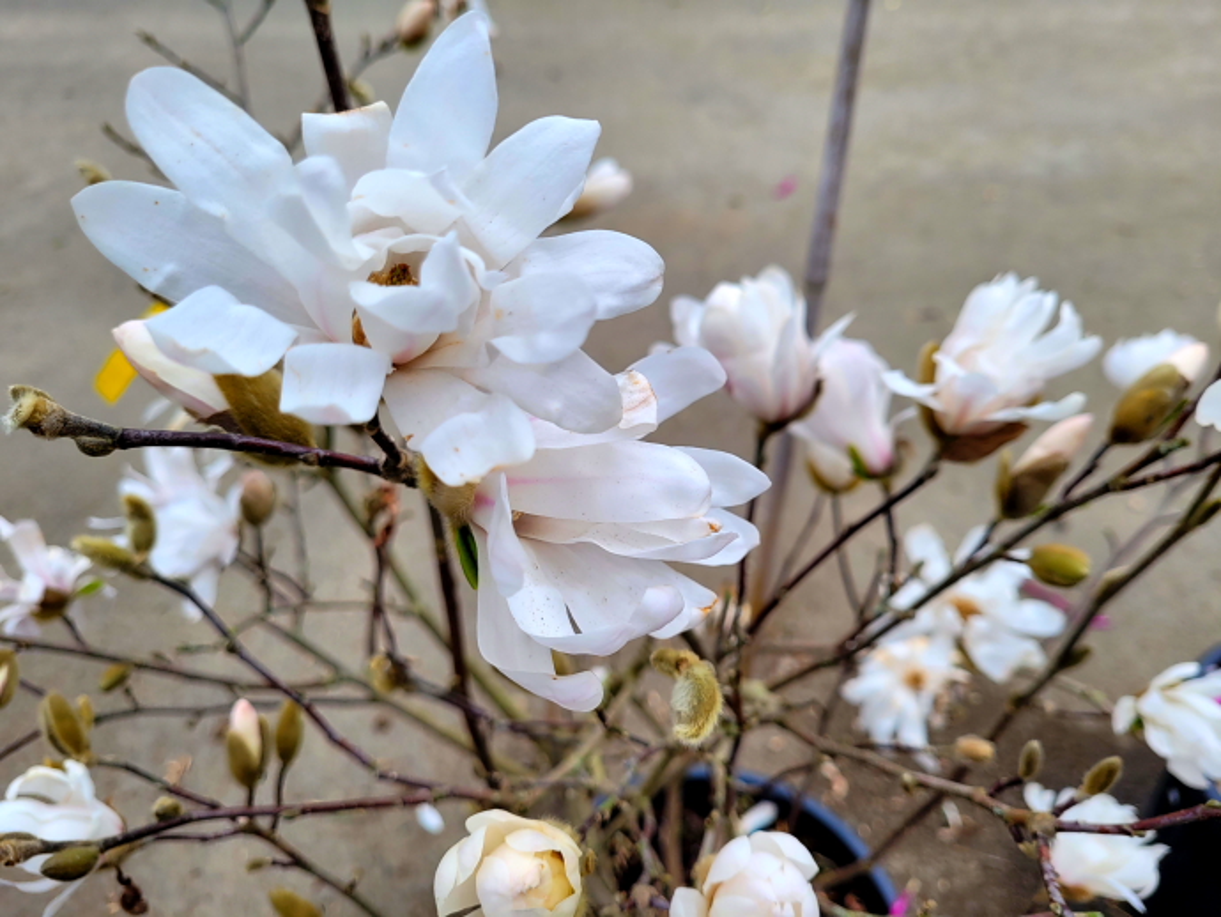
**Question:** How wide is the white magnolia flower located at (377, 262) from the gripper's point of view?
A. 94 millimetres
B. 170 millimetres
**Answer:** A

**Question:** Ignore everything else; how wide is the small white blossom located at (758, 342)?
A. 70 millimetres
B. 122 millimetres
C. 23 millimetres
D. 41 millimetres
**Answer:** D

